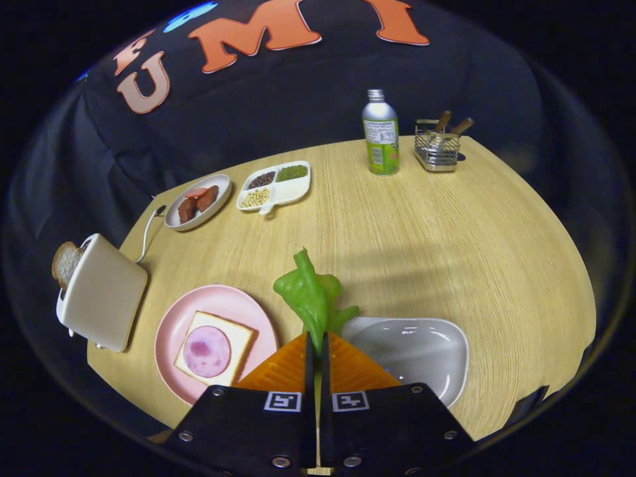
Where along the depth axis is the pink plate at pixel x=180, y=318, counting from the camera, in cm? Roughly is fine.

26 cm

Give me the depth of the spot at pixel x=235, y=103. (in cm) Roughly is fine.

53 cm

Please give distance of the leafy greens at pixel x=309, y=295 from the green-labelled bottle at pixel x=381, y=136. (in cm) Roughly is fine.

32 cm

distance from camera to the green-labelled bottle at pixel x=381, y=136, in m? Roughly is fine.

0.32 m

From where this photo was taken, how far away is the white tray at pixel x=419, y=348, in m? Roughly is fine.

0.17 m

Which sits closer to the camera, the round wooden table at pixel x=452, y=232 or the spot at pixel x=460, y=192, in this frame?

The round wooden table at pixel x=452, y=232

